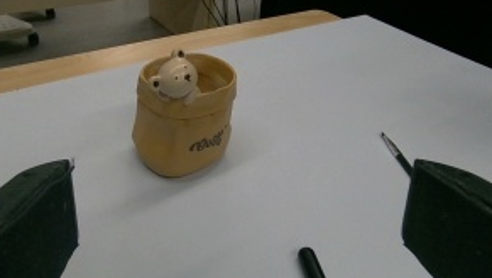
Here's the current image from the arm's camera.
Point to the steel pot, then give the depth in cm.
This image doesn't seem to have a steel pot in it.

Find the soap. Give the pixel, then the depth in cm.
I can't find the soap in this picture.

